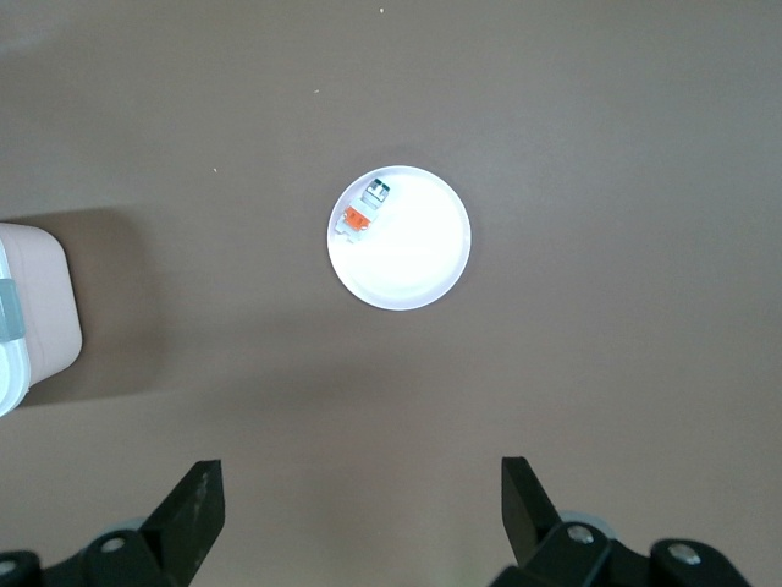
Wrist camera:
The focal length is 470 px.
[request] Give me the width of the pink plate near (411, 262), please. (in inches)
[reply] 7.4 inches
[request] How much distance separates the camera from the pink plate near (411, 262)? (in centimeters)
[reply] 62.7 centimeters
